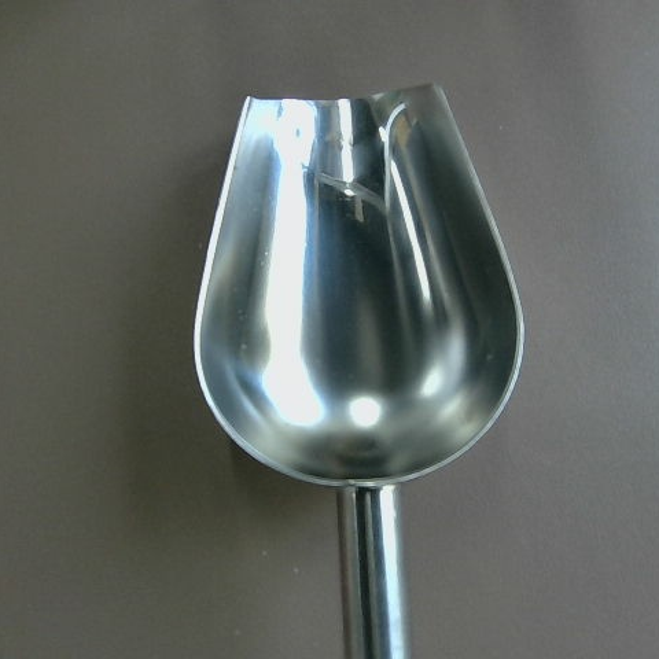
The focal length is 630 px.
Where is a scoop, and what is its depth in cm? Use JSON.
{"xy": [360, 343], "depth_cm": 20.8}
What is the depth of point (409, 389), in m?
0.203
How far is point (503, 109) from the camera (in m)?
0.243
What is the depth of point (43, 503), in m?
0.227
